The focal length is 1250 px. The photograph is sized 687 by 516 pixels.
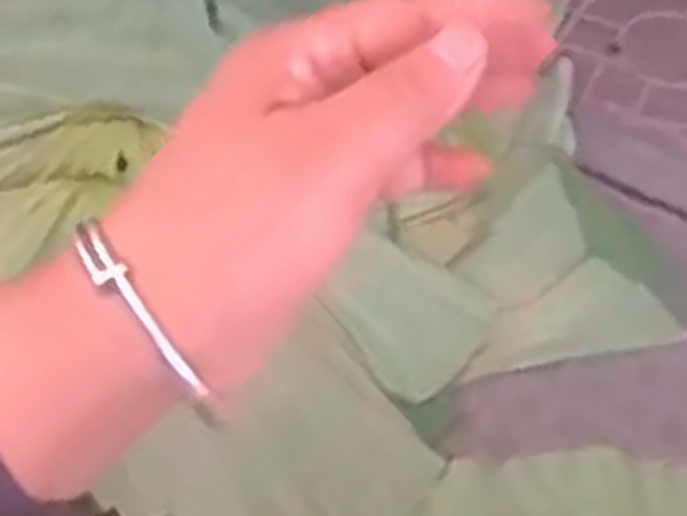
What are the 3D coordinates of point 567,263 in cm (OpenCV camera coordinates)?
(18.9, 0.4, 105.2)

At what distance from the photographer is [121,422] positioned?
0.309 meters

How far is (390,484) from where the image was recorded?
92.4cm

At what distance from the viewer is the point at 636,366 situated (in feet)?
3.403

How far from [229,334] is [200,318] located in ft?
0.042

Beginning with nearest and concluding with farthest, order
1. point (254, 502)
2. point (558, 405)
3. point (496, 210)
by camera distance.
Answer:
point (254, 502) < point (558, 405) < point (496, 210)

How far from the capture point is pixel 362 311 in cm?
99.4

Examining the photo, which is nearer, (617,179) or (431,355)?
(431,355)

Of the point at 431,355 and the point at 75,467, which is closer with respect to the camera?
the point at 75,467

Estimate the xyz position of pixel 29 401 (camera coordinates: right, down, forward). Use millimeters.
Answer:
(-73, 33, 294)

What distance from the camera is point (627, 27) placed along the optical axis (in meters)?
1.243

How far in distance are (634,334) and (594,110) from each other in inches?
9.59

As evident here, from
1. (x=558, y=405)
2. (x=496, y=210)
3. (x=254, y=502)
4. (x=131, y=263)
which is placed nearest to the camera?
(x=131, y=263)

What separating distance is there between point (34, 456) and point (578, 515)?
0.700 meters

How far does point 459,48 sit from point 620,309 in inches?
30.35

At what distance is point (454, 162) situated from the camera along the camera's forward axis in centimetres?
38.0

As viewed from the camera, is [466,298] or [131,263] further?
[466,298]

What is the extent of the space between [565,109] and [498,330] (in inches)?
9.50

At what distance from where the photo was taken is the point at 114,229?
29.7 cm

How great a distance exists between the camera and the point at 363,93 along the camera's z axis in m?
0.307

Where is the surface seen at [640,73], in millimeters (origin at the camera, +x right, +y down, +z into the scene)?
(289, -180, 1211)

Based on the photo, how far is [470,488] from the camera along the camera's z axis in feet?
3.105

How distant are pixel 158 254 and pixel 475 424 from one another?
701 millimetres
